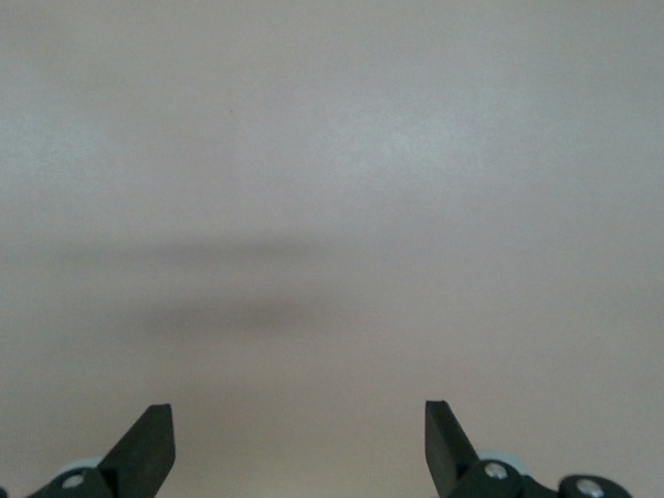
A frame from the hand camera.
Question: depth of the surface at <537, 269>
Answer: 609mm

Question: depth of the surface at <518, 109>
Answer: 579mm

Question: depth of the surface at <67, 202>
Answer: 596mm

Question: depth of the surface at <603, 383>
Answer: 632mm

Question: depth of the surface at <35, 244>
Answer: 604mm

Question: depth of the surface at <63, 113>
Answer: 579mm

